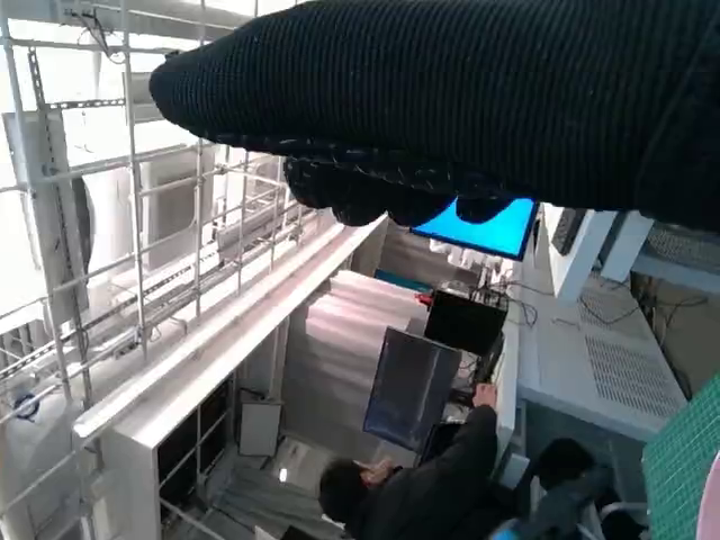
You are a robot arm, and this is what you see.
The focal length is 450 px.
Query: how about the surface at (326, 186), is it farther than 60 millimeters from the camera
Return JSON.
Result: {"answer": true}
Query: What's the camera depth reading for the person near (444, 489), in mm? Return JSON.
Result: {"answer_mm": 1215}
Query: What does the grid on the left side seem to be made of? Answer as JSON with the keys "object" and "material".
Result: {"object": "grid", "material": "metal wire"}
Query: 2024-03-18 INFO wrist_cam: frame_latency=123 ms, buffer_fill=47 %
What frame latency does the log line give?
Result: 123 ms
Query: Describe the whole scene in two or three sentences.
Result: The view is tilted and shows a cluttered room with screens and other equipment, and a person with dark hair and dark clothing near the bottom. A white wire grid runs along the left side in front of a bright window area. A black ribbed shape that looks like a gloved hand covers much of the top.
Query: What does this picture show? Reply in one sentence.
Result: It shows a tilted view of a busy indoor workspace with screens, a white wire grid and someone in dark clothes, partly blocked by a black glove-like shape.
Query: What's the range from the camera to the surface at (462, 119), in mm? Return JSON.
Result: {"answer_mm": 62}
